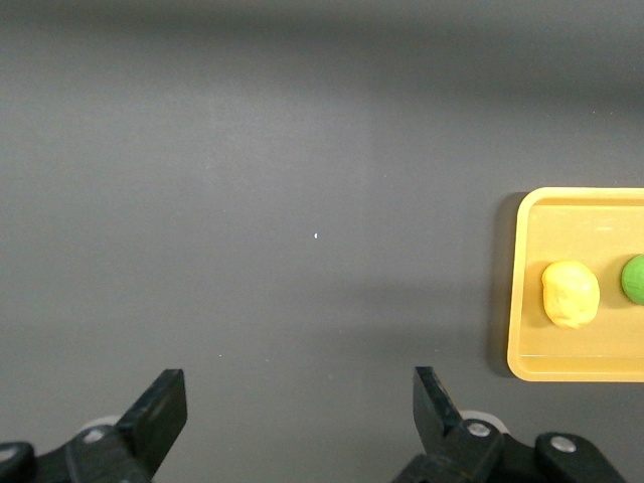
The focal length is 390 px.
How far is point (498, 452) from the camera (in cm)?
9.7
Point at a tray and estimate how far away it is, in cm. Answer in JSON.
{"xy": [589, 225], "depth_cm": 53.3}
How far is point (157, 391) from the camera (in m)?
0.130
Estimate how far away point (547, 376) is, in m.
0.539
